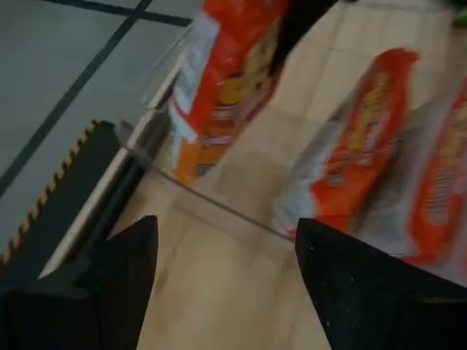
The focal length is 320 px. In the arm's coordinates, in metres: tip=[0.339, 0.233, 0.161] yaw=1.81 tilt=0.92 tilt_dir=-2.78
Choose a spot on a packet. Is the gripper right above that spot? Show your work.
Packet: at (416, 212)
Where the gripper would land: (252, 313)
Gap right in the picture ≈ 0.091 m
Gap up in the picture ≈ 0.028 m
Picture right, in the arm's axes = (cos(yaw), sin(yaw)) = (cos(1.81), sin(1.81)) = (-0.237, 0.972)
Picture up, in the arm's axes = (-sin(yaw), cos(yaw)) = (-0.972, -0.237)
Move = gap right * picture right + gap up * picture up = 0.091 * (-0.237, 0.972) + 0.028 * (-0.972, -0.237) = (-0.049, 0.082) m
New position = tip + move = (0.339, 0.233) + (-0.049, 0.082) = (0.290, 0.315) m
Distance to move = sqrt((-0.049)^2 + 0.082^2) = 0.096 m
Lined up (within 0.02 m)? 0.096 >= 0.02, so no
